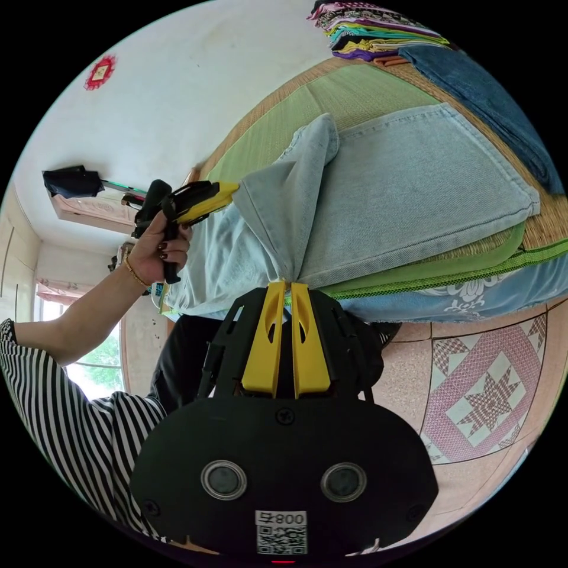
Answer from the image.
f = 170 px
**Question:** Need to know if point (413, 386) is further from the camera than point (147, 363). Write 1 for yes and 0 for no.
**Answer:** 0

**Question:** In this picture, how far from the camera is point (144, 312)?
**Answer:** Approx. 275.8 centimeters.

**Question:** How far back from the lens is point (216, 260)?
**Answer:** Approx. 41.0 centimeters.

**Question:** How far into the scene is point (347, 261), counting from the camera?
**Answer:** Approx. 18.4 centimeters.

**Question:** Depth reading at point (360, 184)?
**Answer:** Approx. 17.9 centimeters.

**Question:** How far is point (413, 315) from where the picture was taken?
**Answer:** Approx. 17.7 centimeters.

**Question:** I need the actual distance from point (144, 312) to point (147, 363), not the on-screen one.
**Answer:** Approx. 108.3 centimeters.

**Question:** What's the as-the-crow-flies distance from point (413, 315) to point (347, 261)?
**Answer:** Approx. 11.7 centimeters.

